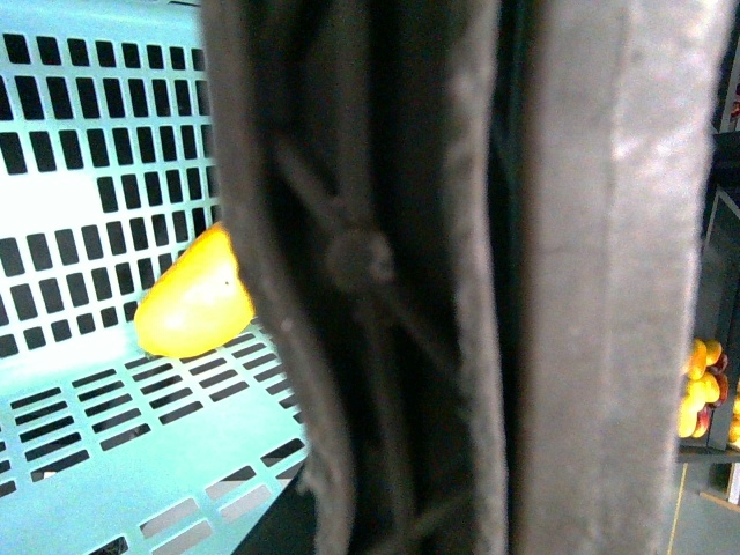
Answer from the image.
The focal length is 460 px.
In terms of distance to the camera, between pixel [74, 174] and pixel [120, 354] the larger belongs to pixel [120, 354].
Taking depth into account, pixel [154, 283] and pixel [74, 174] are 7.9 centimetres apart.
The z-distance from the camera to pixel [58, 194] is 25.1 centimetres.
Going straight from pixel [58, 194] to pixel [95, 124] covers 4.4 centimetres.
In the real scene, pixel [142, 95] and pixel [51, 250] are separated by 10.3 centimetres, point to point.
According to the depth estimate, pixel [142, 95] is 26.1 centimetres from the camera.
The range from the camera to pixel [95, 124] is 25.1 centimetres.
